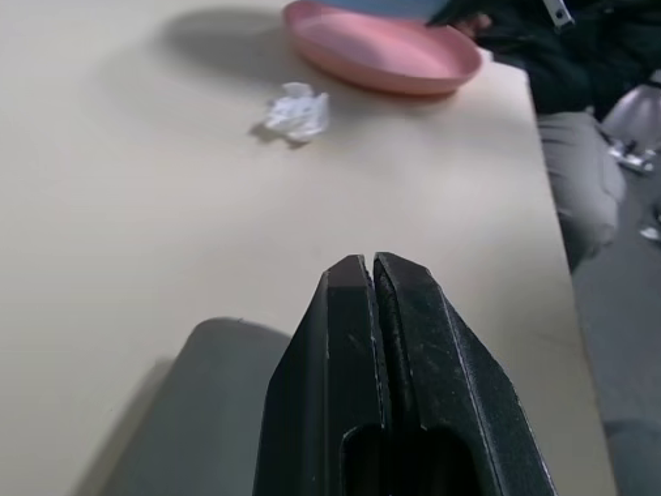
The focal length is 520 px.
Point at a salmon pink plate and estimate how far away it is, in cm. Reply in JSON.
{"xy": [383, 47], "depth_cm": 50.4}
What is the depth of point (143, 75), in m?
0.37
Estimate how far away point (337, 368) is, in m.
0.06
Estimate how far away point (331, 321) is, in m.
0.07
